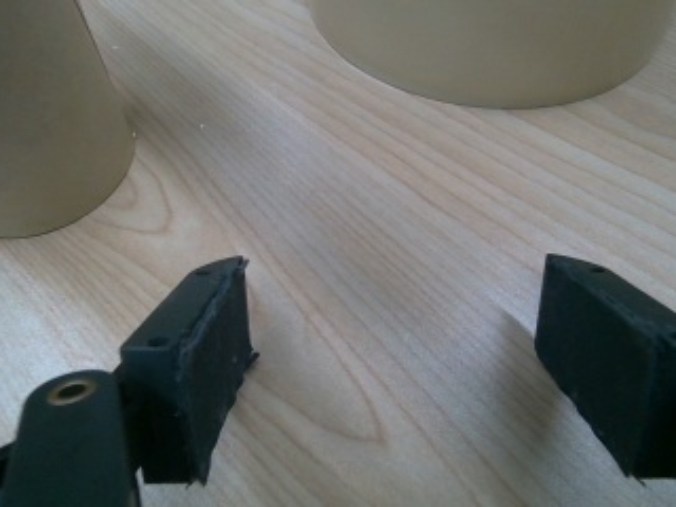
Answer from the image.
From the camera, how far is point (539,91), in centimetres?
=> Approximately 13.8 centimetres.
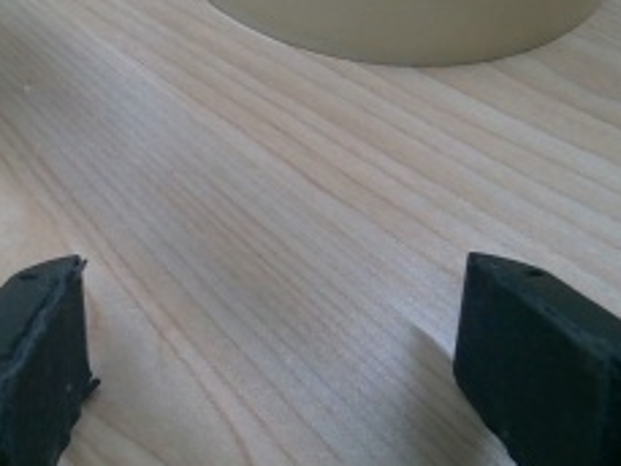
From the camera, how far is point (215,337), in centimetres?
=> Approximately 10.7 centimetres.
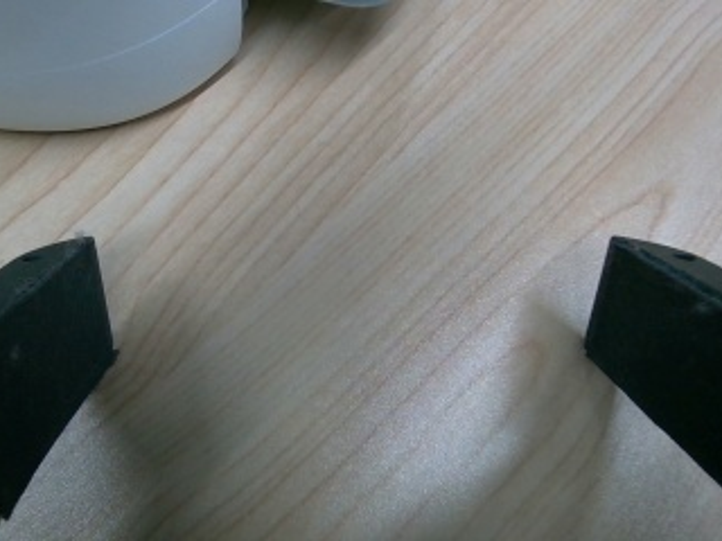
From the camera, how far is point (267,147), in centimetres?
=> Approximately 11.0 centimetres.
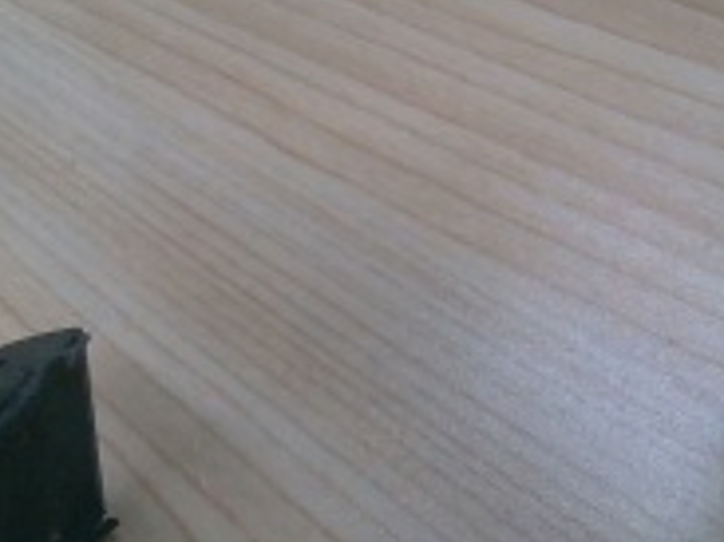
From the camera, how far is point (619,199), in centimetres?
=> Approximately 12.1 centimetres.
